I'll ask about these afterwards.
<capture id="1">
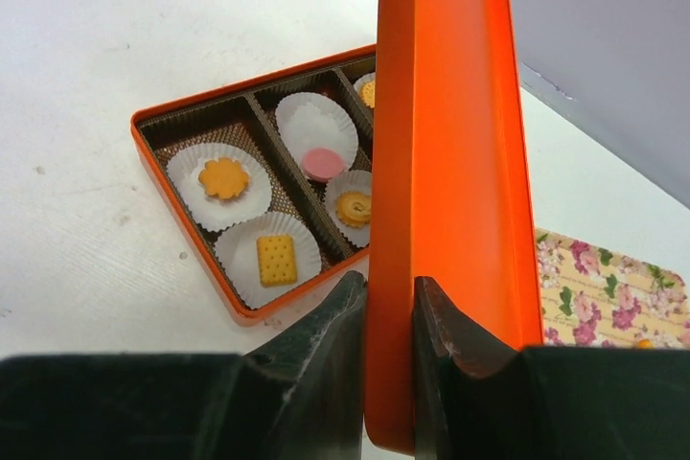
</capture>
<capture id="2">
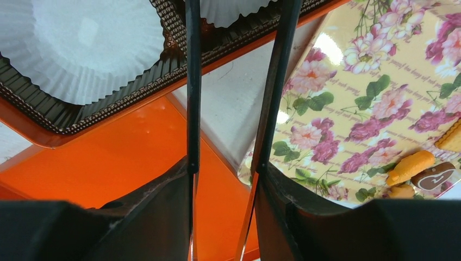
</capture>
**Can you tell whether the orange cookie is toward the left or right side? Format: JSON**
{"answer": "right"}

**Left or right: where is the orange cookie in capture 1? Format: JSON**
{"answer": "left"}

